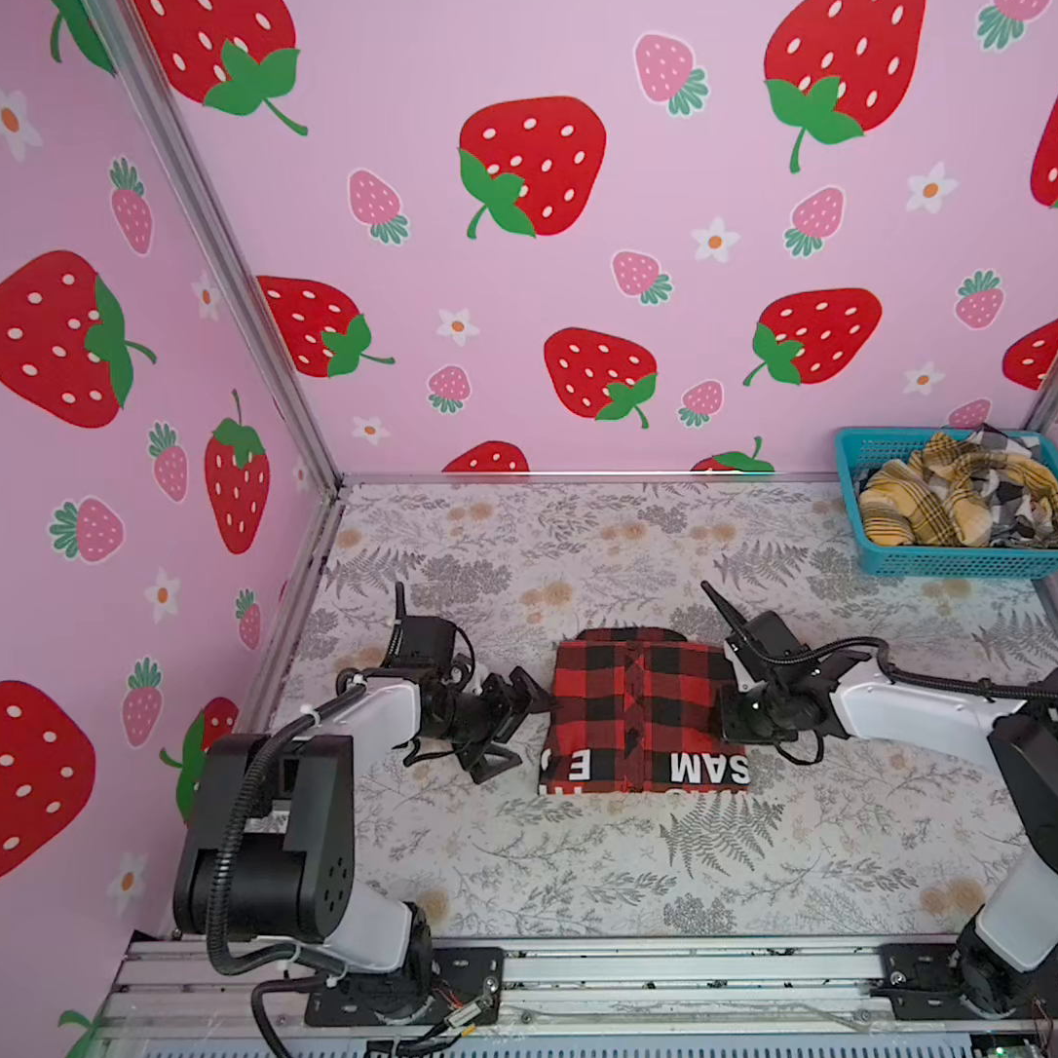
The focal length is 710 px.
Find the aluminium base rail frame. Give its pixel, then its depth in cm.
(547, 986), 76.5 cm
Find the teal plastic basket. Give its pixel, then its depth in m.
(925, 504), 1.058 m
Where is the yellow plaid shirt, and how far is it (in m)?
(933, 498), 1.059 m
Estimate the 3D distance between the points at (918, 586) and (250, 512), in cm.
100.3
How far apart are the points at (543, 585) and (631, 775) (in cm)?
35.0
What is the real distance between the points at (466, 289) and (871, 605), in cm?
75.0
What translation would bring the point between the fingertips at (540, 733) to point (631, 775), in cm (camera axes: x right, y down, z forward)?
11.7, 3.9, -4.9
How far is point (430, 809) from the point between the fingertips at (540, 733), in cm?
16.1
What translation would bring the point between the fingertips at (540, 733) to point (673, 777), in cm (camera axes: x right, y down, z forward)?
16.7, 4.1, -4.8
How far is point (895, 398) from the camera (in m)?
1.160
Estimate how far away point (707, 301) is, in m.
1.019
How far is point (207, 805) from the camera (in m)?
0.464
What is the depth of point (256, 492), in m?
1.054
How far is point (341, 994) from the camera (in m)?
0.680
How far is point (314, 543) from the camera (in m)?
1.210
